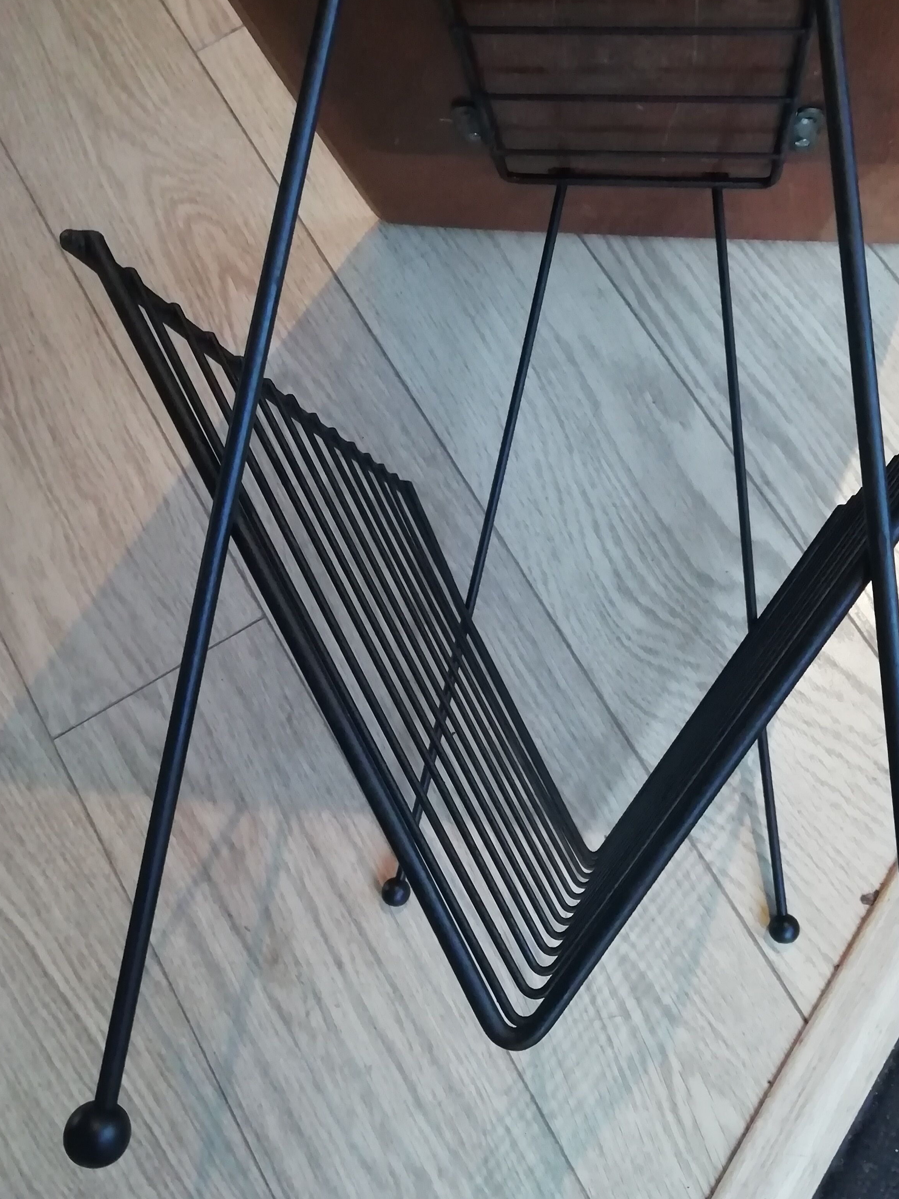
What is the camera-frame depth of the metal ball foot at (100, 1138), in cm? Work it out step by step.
Edge pixels: (63, 1134), (130, 1134)
True span across the view ≈ 2.2 cm
Span in pixels = 130 - 63 = 67 px
Focal length ≈ 1200 px
Distance = focal length × true span / span in pixels = 1200 × 2.2 / 67 = 39.4 cm
